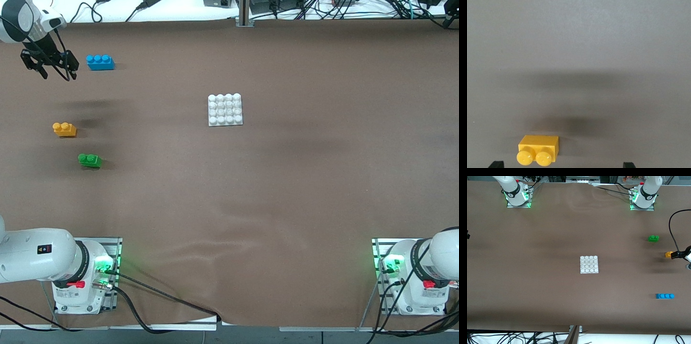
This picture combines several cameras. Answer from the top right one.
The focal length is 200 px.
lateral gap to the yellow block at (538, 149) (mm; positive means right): -54
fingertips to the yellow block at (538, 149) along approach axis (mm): 165
